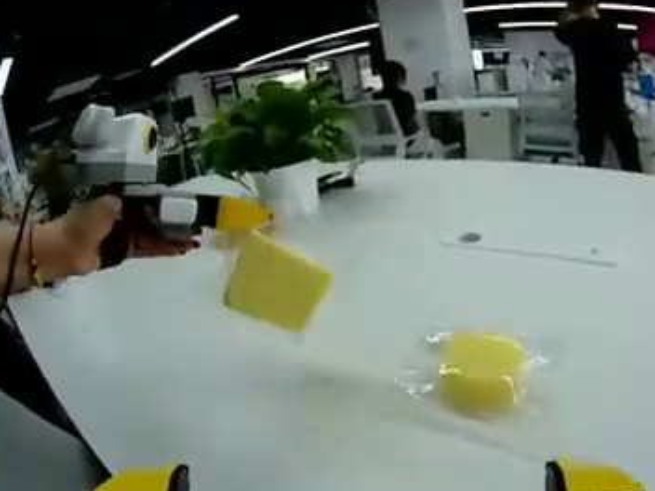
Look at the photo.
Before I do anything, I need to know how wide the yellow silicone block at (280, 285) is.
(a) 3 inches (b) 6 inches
a
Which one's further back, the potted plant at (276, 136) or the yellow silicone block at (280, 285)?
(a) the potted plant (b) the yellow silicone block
a
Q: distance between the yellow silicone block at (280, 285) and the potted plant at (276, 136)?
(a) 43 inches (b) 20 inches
b
